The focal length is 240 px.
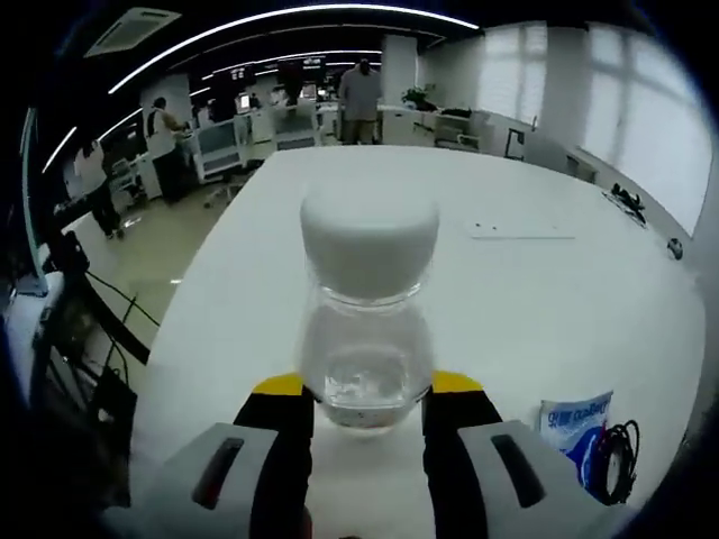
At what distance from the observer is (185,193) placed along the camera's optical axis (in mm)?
2449

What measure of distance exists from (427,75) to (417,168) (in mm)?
6544

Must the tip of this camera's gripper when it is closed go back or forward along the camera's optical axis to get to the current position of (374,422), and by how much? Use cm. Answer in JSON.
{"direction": "back", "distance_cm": 3.4}

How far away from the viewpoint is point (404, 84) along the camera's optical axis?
458.1cm

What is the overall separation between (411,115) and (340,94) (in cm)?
103.9

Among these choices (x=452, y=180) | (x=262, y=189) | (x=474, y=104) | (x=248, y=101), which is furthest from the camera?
(x=474, y=104)

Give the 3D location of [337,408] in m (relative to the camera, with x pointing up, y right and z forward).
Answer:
(-0.056, -0.012, 0.083)

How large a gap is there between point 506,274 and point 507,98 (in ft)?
13.40

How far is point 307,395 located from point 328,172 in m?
0.56

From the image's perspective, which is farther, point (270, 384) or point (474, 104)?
point (474, 104)

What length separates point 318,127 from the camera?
209.0 cm

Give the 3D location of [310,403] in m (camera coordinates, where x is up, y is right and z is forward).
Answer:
(-0.058, -0.024, 0.087)

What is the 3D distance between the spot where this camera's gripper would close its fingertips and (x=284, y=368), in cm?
11.0

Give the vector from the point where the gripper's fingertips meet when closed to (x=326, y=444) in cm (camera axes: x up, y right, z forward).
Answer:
(-8.7, -2.9, 2.2)

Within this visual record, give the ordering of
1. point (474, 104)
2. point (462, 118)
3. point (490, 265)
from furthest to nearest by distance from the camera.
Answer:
point (474, 104), point (462, 118), point (490, 265)

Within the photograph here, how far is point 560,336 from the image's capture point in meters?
0.21

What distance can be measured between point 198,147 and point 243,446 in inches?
100.02

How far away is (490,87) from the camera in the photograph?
2832 millimetres

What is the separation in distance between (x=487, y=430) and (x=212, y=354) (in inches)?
9.68

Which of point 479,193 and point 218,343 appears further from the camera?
point 479,193

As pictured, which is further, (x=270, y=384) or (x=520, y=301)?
(x=520, y=301)

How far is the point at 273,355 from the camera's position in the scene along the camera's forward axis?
0.20 metres

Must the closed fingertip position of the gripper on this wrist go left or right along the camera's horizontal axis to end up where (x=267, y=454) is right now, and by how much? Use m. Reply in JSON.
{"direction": "left", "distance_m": 0.025}

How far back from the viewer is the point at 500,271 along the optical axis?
0.972 feet

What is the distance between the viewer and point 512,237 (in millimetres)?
363

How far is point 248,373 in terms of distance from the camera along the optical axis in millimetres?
187

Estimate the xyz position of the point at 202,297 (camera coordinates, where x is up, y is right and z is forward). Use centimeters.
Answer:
(-3.7, -21.2, 25.2)
